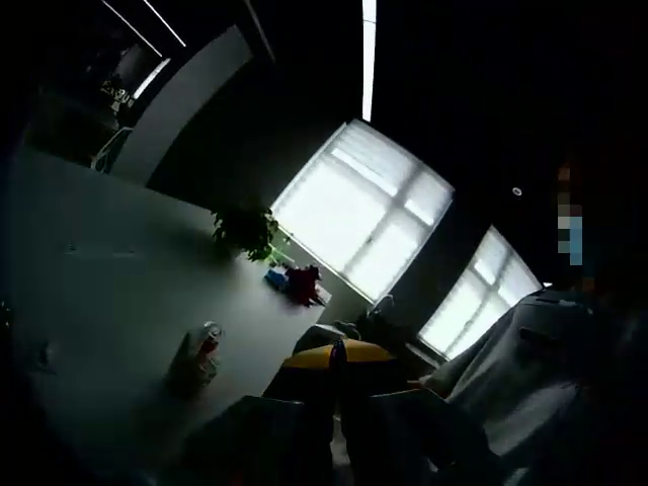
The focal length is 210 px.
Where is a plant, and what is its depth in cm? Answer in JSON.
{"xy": [244, 228], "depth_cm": 102.3}
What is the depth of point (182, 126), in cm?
210.0
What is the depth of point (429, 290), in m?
2.40
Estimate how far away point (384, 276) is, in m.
2.56
